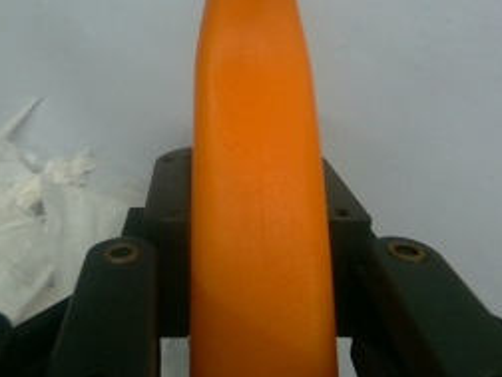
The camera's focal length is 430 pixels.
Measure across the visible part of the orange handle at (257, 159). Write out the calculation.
Physical size ~ 2.2 cm
Endpoints: (194, 159), (319, 159)
Size in the image = 319 - 194 = 125 px
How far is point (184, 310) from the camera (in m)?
0.078
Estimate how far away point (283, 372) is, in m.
0.064
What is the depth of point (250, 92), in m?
0.081
